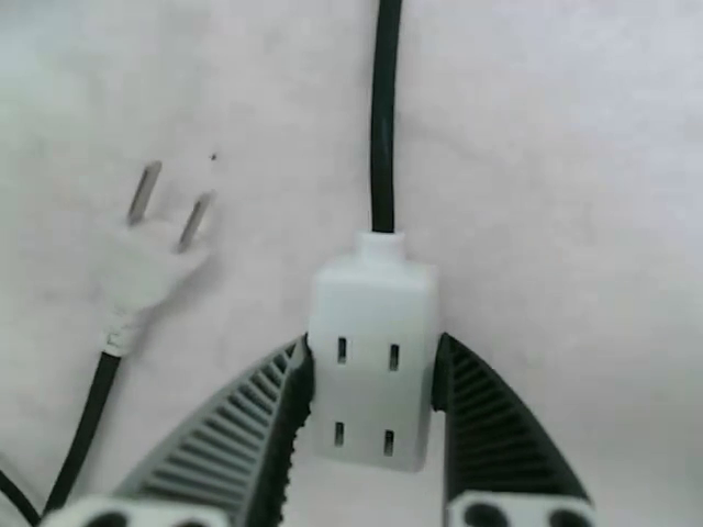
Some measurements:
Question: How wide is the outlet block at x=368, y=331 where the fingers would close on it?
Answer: 3.0 cm

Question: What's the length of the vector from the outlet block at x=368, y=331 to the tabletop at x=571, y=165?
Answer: 6.1 cm

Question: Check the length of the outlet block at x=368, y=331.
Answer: 5.5 cm

